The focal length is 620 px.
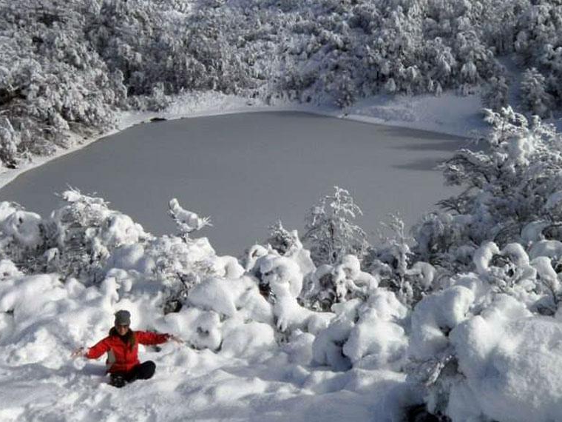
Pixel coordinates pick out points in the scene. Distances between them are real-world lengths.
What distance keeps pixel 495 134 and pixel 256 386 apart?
6.91 m

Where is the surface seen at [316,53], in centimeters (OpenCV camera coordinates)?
(192, -833, 3305)

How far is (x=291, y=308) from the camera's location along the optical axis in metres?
6.34

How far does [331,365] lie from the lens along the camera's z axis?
16.8 feet

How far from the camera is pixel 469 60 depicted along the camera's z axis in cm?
2761

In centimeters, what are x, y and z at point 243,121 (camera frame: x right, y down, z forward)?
(-157, -380, 2683)

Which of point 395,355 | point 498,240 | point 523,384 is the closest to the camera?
point 523,384

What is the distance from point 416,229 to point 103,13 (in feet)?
89.0

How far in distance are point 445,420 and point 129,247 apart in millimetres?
4875

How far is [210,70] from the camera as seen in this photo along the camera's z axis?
31128 millimetres

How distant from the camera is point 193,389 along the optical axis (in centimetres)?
474

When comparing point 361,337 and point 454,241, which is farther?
point 454,241

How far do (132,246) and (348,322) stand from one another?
3.18 meters

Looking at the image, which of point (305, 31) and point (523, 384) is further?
point (305, 31)

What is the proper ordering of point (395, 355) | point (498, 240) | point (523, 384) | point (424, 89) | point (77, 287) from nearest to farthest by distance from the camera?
point (523, 384)
point (395, 355)
point (77, 287)
point (498, 240)
point (424, 89)

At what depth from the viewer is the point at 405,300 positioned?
26.1ft

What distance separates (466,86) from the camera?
27.4 metres

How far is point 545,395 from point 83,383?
3.48 m

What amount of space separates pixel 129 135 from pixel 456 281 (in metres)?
21.3

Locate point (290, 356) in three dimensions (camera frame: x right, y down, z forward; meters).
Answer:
(0.09, 1.28, 5.50)

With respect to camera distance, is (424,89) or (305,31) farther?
(305,31)

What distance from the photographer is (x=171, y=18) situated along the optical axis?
123 ft

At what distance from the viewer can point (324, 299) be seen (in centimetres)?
735
